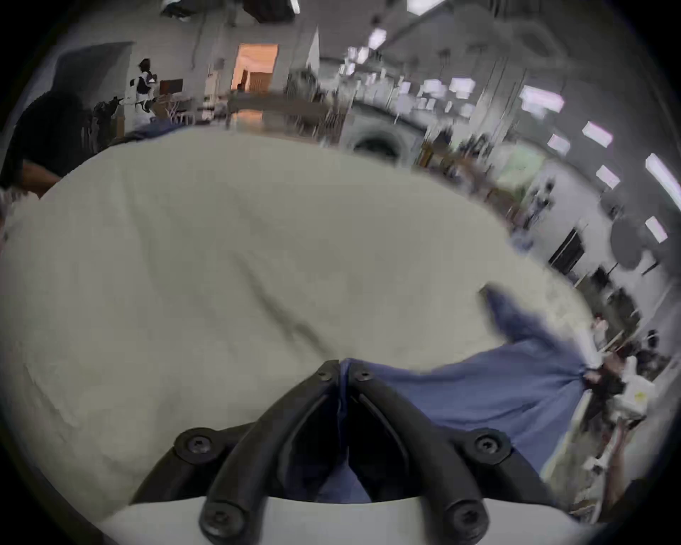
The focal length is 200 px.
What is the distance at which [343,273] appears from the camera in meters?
0.242

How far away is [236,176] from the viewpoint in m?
0.330

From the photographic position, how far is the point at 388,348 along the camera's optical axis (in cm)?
19.2

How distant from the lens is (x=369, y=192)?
46.0 centimetres

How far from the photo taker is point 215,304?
0.160 meters

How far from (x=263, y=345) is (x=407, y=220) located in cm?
38.1

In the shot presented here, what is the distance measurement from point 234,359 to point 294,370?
0.162ft

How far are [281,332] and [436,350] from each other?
172 mm

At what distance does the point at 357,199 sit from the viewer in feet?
1.320

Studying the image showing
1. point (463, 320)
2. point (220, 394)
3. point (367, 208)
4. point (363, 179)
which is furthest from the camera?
point (363, 179)

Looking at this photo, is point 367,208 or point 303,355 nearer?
point 303,355

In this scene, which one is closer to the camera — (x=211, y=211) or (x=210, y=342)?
(x=210, y=342)

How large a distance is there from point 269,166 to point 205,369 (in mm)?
430

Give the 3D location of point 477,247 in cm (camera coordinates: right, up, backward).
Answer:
(37.4, 7.1, -47.2)

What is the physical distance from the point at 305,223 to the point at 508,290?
0.475 metres

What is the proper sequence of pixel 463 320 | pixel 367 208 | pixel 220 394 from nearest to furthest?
pixel 220 394, pixel 463 320, pixel 367 208

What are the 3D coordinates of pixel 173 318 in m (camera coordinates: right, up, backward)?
(-0.148, -0.040, -0.136)

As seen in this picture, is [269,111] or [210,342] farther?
[269,111]

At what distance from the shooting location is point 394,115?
3.512 feet

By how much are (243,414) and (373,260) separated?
23.6cm

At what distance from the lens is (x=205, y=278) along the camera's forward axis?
0.566ft

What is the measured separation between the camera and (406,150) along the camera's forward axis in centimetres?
127.0

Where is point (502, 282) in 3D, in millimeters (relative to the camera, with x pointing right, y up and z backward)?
(390, -24, -389)
